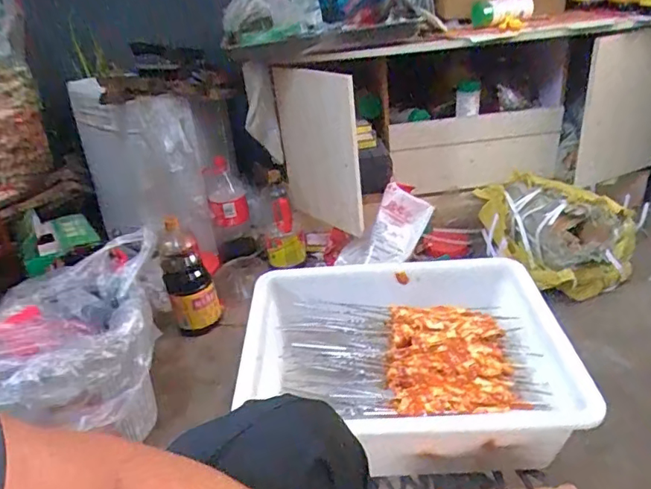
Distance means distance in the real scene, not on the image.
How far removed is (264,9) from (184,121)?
38.0 centimetres

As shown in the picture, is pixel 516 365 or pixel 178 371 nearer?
pixel 516 365

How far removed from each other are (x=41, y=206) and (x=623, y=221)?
4.816 feet

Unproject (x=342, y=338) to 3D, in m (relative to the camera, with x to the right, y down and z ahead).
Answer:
(0.022, 0.126, 0.689)

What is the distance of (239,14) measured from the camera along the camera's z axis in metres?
1.239

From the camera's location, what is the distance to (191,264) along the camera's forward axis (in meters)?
1.141

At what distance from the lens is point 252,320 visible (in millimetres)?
647

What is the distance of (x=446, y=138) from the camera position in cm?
139.7

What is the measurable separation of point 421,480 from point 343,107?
866mm

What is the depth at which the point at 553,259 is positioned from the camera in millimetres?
1127

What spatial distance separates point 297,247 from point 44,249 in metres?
0.609

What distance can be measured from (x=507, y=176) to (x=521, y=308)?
0.867 meters

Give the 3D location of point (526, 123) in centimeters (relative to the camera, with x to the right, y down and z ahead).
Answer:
(54.4, -32.7, 138.9)

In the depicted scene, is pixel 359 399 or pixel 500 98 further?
pixel 500 98

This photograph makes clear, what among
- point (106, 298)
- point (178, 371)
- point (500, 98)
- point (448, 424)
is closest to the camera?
point (448, 424)

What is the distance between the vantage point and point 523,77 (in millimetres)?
1342

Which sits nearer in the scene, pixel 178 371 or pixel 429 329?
pixel 429 329

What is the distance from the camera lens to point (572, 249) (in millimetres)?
1115

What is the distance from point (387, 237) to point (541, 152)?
0.519 metres

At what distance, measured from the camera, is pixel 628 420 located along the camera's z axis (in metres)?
0.915

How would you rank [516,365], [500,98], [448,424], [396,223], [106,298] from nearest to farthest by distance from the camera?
[448,424] → [516,365] → [106,298] → [396,223] → [500,98]

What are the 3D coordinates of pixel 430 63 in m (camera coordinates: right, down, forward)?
(0.267, -0.458, 1.303)

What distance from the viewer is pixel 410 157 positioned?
1392 mm
